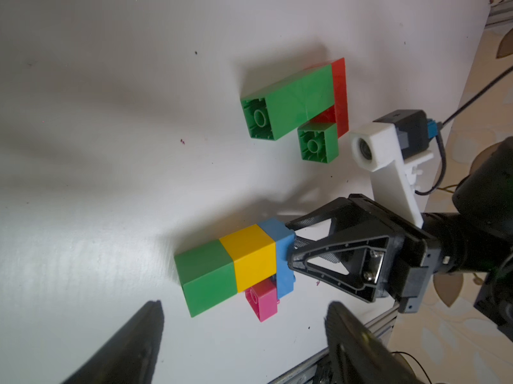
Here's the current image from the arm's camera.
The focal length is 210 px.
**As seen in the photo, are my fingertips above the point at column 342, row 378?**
Yes.

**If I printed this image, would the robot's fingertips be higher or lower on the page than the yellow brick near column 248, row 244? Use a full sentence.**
In the image, the robot's fingertips appear lower than the yellow brick near column 248, row 244.

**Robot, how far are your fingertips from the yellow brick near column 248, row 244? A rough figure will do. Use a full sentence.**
Distance from the claw tips to the yellow brick near column 248, row 244 is estimated at 84mm.

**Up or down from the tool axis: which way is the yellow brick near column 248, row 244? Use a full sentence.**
In the tool frame, pointing straight at the yellow brick near column 248, row 244 requires the gripper to move down.

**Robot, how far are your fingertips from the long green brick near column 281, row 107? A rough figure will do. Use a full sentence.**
Distance from the claw tips to the long green brick near column 281, row 107 is estimated at 127mm.

